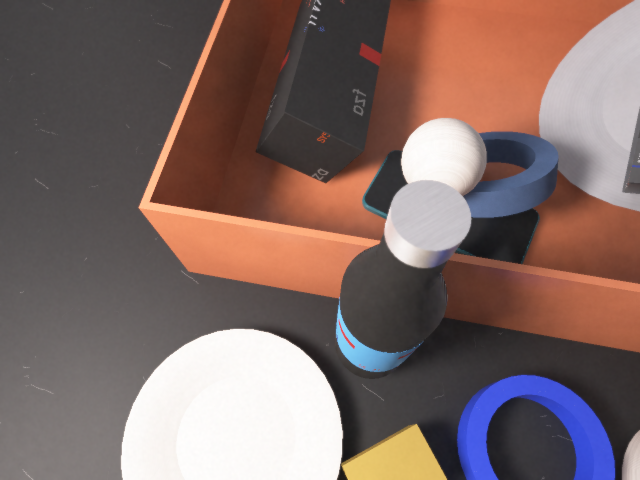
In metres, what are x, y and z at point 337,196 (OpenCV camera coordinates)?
(0.017, -0.043, 0.430)

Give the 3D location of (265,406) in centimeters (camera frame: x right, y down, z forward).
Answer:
(-4.3, 13.2, 34.9)

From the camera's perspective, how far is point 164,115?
0.48m

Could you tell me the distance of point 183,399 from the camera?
0.35 metres

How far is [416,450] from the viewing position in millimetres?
309

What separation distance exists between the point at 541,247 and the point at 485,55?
0.796ft

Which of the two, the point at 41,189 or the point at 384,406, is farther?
the point at 41,189

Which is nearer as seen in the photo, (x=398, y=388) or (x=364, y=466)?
(x=364, y=466)

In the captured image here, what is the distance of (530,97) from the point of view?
1.578 ft

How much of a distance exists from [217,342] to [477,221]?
10.08 inches

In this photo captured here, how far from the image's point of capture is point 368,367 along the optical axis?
1.025 ft

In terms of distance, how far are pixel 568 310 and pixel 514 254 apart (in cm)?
8.9

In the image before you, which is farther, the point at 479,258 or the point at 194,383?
the point at 194,383

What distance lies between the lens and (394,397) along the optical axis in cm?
35.5

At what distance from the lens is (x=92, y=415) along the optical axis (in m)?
0.35

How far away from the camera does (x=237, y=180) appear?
43.9cm

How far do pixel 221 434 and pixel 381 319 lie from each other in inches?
7.64
